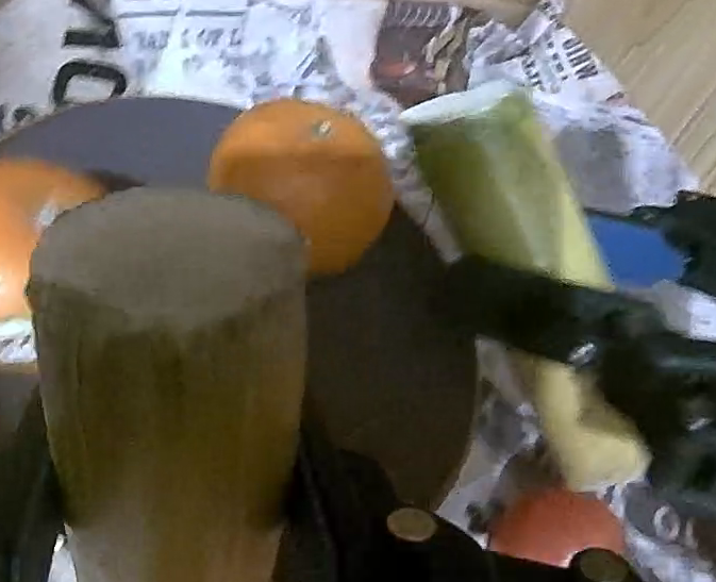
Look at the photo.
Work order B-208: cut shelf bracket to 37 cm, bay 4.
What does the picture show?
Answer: Oranges and a dark round plate sit on newspaper, with greenish cylindrical items and black gripper parts in view.
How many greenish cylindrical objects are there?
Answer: There are two greenish cylindrical objects.
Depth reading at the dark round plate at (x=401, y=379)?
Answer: ~24 cm
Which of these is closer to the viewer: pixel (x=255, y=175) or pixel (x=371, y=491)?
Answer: pixel (x=371, y=491)
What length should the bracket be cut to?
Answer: 37 cm
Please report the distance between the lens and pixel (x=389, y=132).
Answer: ~35 cm
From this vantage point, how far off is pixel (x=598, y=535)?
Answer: ~20 cm
